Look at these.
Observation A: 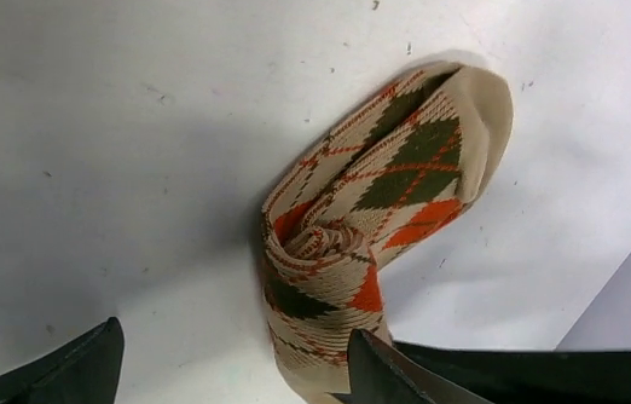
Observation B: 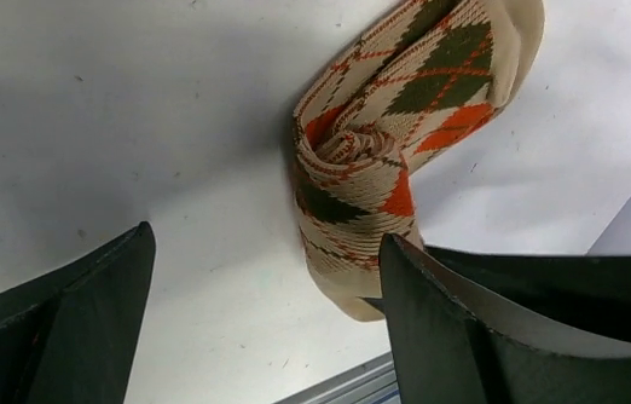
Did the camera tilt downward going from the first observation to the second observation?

Yes.

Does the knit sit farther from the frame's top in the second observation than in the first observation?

No.

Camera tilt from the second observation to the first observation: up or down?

Up.

